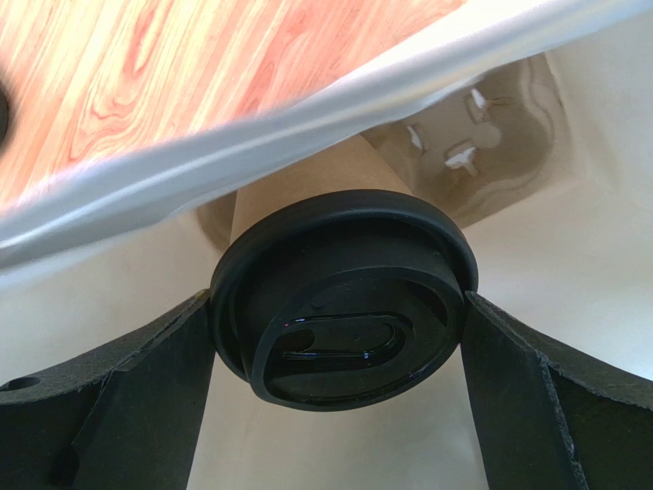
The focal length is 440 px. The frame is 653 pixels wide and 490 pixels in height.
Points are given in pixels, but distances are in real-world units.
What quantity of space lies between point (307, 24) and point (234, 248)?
0.244m

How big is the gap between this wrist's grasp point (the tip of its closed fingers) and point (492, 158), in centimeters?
20.4

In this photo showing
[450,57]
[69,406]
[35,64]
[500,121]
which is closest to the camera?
[69,406]

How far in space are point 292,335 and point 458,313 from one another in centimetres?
5.0

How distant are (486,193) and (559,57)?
0.322 ft

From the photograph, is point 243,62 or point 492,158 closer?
point 492,158

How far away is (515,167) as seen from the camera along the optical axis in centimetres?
30.3

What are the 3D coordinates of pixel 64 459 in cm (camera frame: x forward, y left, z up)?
(6.6, 3.9, -3.2)

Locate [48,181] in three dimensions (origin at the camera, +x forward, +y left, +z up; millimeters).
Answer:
(357, 220, 50)

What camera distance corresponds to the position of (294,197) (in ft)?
0.434

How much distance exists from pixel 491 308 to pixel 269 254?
6.5 centimetres

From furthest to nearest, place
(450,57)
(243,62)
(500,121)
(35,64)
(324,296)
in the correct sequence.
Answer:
(35,64), (243,62), (500,121), (450,57), (324,296)

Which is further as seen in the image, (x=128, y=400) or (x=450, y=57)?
(x=450, y=57)

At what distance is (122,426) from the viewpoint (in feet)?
0.271

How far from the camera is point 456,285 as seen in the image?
12.7cm

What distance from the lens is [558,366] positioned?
0.273ft

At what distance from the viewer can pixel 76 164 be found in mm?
352

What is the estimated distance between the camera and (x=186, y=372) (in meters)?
0.115

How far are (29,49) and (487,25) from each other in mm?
341

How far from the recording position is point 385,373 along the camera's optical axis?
0.141 m

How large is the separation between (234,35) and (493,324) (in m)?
0.291

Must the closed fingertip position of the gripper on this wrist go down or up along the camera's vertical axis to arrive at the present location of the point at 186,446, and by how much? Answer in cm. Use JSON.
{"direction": "down", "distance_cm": 3.3}

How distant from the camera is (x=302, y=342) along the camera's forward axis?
13.2cm

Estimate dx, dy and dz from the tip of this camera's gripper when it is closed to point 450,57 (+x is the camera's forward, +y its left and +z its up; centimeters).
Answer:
(12.3, -7.2, 13.7)

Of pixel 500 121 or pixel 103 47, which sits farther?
pixel 103 47

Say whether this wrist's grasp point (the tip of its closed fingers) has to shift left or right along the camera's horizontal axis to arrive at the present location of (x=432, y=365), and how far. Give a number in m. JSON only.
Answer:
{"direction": "right", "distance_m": 0.030}

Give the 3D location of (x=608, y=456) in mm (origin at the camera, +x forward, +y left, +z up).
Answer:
(64, -42, -32)
